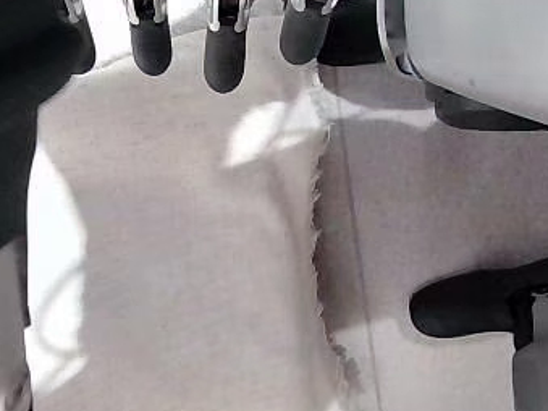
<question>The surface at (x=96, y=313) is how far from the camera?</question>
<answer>Roughly 34.1 cm</answer>
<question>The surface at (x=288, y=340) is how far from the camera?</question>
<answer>Roughly 43.4 cm</answer>
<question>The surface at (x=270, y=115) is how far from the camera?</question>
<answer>Roughly 40.3 cm</answer>
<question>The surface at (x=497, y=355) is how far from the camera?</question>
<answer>Roughly 67.8 cm</answer>
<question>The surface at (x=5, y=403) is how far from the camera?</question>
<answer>Roughly 12.3 cm</answer>
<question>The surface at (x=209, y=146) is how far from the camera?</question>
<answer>Roughly 37.2 cm</answer>
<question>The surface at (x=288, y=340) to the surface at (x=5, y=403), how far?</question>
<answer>Roughly 32.6 cm</answer>
